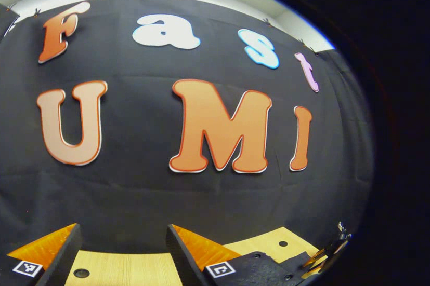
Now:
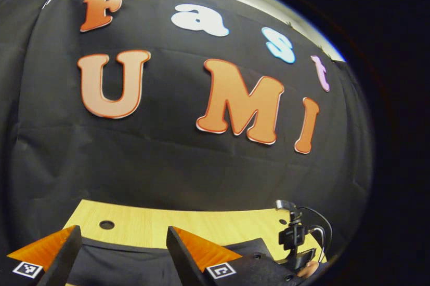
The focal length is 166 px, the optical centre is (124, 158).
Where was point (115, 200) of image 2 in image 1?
[92, 247]
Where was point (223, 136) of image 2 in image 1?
[203, 174]
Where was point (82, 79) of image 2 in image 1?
[42, 119]
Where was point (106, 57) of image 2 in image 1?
[62, 93]
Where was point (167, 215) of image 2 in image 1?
[149, 261]
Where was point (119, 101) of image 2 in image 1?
[80, 145]
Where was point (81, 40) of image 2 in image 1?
[40, 73]
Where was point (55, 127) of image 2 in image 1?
[19, 175]
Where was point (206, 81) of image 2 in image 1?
[177, 110]
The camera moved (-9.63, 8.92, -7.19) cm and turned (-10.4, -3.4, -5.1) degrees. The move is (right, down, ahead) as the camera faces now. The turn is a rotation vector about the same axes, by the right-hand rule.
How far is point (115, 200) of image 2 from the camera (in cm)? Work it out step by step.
In image 1: (92, 247)
Lens distortion: too large to triangulate
Depth ≈ 79.6 cm
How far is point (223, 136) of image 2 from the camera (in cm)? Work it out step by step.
In image 1: (203, 174)
Lens distortion: too large to triangulate
Depth ≈ 57.6 cm
